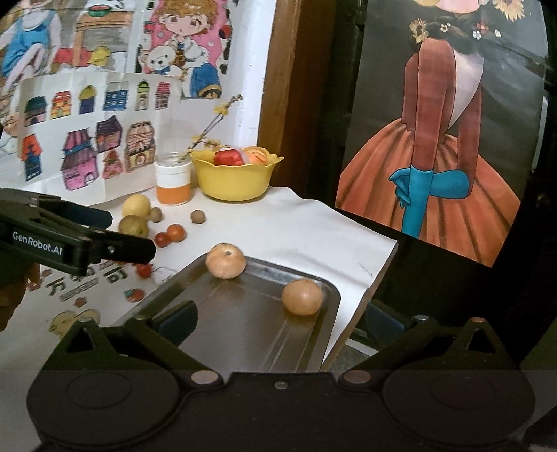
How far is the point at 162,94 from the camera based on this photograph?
0.456 metres

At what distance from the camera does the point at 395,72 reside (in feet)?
1.962

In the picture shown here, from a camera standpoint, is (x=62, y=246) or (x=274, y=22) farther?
(x=274, y=22)

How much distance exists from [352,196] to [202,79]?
58.1 centimetres

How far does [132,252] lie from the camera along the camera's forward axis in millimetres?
154

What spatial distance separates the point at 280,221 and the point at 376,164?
0.417 meters

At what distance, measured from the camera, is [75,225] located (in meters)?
0.118

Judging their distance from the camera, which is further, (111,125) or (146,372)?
(111,125)

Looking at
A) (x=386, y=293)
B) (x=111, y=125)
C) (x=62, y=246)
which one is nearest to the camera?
(x=62, y=246)

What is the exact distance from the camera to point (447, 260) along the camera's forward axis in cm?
72.9

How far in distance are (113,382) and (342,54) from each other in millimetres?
895

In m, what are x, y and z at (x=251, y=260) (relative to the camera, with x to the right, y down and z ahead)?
(-0.043, 0.029, 0.372)

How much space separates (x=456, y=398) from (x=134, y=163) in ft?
1.915

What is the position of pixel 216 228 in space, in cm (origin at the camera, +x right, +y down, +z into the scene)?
(-12.0, -2.2, 47.5)

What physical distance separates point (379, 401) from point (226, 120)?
722 mm

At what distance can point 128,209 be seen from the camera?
0.417m

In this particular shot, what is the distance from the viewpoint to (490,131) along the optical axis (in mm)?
515

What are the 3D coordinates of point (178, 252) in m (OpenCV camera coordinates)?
(-0.163, 0.019, 0.392)

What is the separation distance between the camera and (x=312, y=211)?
601mm

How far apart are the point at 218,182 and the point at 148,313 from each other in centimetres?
34.0

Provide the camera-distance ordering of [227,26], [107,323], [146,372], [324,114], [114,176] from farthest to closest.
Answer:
[324,114], [227,26], [114,176], [107,323], [146,372]

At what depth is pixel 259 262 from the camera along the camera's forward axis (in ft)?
1.217
